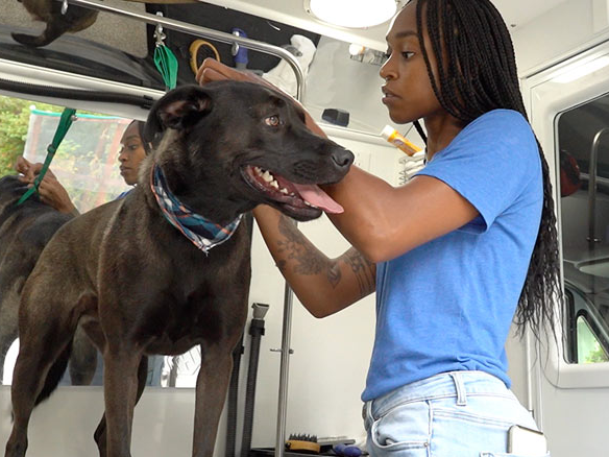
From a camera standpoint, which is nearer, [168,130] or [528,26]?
[168,130]

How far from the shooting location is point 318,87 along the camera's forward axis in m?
3.05

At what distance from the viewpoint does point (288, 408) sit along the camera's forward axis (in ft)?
9.47

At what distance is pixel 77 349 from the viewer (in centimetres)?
247

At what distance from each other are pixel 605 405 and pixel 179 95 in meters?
1.67

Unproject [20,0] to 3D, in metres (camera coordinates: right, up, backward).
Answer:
(-0.97, 0.78, -2.54)

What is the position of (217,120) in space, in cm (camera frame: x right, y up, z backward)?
(-16, 20, -136)

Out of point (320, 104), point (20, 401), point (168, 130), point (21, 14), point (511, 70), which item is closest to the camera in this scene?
point (511, 70)

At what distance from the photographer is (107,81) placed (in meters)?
2.73

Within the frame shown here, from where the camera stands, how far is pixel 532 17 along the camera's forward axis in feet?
9.06

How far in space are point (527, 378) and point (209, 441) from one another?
138 centimetres

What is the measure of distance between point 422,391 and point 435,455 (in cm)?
8

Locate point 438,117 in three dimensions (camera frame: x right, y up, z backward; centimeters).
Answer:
(23, 19, -123)

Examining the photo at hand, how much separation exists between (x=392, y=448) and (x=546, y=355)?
68.7 inches

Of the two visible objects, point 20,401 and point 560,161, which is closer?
point 20,401

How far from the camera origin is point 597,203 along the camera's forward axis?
246 centimetres

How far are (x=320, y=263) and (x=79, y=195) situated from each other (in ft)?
4.90

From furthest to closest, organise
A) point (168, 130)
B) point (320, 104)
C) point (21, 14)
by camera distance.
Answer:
point (320, 104) → point (21, 14) → point (168, 130)

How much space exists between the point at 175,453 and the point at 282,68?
1524mm

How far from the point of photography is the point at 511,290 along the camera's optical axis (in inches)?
40.6

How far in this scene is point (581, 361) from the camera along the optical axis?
2.40m

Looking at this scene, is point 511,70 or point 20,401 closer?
point 511,70

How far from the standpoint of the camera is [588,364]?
2.34 m
